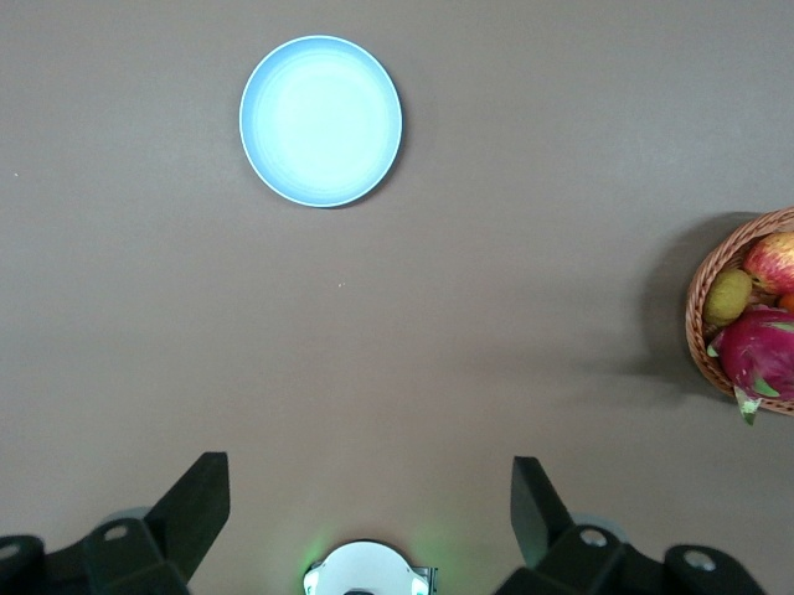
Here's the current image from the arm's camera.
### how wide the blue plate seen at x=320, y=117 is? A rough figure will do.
0.20 meters

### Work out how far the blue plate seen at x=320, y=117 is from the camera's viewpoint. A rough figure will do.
0.59 meters

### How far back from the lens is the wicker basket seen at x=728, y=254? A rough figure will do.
0.55 meters

